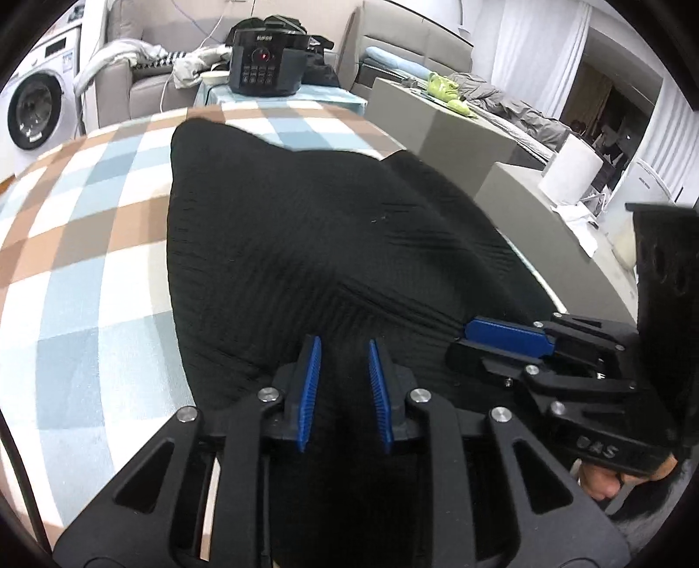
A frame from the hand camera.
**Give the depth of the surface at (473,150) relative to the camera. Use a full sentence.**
The surface at (473,150) sits 0.752 m from the camera.

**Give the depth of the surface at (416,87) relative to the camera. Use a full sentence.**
The surface at (416,87) sits 0.847 m from the camera.

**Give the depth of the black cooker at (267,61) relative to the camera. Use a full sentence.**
The black cooker at (267,61) sits 0.656 m from the camera.

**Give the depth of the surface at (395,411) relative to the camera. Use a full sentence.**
The surface at (395,411) sits 0.074 m from the camera.

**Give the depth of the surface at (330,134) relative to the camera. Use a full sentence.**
The surface at (330,134) sits 0.394 m from the camera.

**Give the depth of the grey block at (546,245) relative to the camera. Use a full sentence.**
The grey block at (546,245) sits 0.327 m from the camera.

